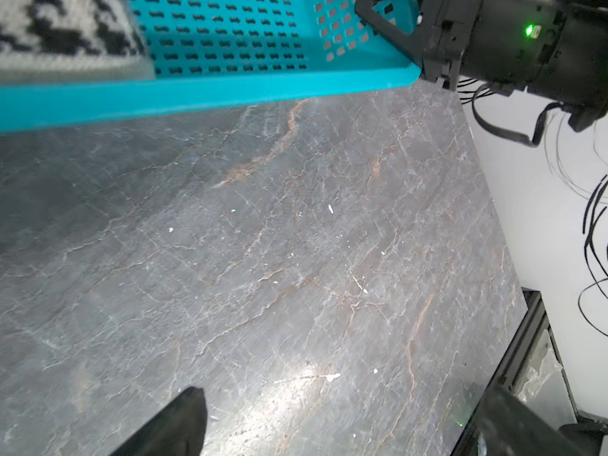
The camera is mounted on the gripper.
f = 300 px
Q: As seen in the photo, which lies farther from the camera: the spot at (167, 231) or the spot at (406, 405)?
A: the spot at (406, 405)
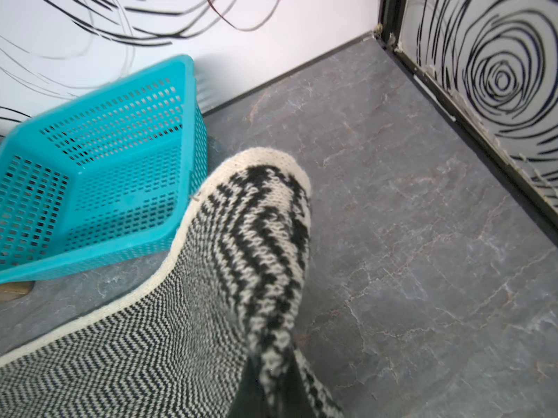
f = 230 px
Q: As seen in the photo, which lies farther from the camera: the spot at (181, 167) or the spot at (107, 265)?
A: the spot at (107, 265)
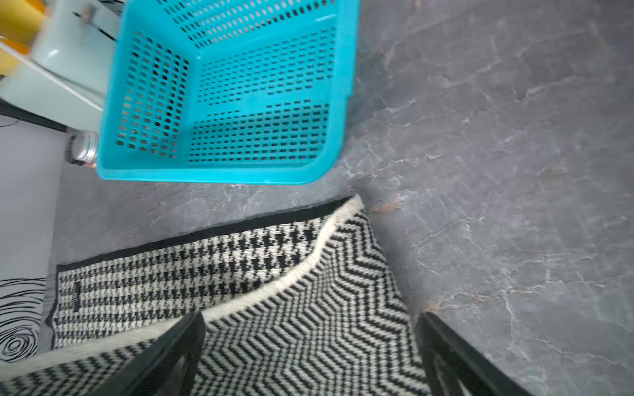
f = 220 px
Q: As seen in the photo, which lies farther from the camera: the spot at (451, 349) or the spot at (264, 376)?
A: the spot at (264, 376)
